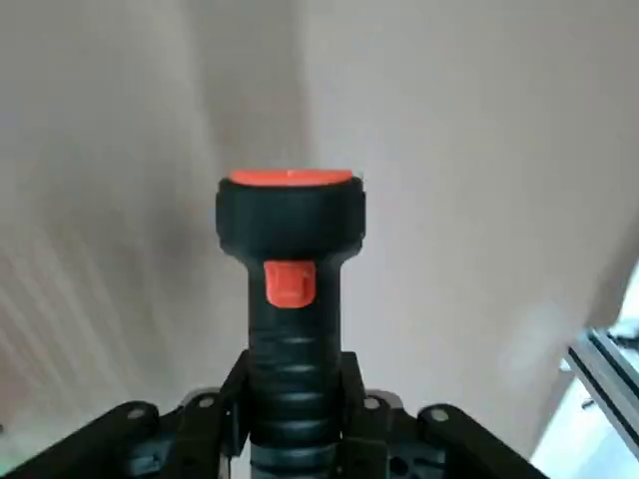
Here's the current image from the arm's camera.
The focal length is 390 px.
Q: How far back from the lens is the point at (298, 148)? Measure in inches. Leave out the unit.
A: 12.0
Q: Do you think the point at (279, 321) or the point at (57, 307) is closer to the camera?
A: point at (279, 321)
Q: What distance separates the point at (174, 36) from the camera? Measure in inches. Leave out the unit.
A: 10.2
Q: What is the distance between the camera and the point at (263, 19)? Measure in inches. Leave out the unit.
A: 10.1
Q: How far is the point at (457, 44) from me, looking through this camera? Measure in inches. Leave out the unit.
A: 10.6
Q: Measure the straight-line distance from the point at (174, 36) to the point at (57, 307). Measure in inches. Leave out the unit.
A: 11.1
Q: does the point at (23, 418) exceed 10 inches in distance from the camera
Return a boolean.
A: True
